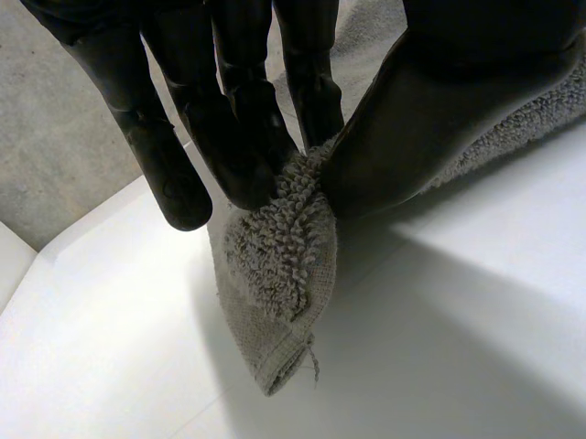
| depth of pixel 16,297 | 424 millimetres |
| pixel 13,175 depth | 527 millimetres |
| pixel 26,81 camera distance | 500 millimetres |
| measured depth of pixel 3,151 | 513 millimetres |
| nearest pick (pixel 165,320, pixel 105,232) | pixel 165,320 |
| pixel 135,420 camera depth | 189 millimetres |
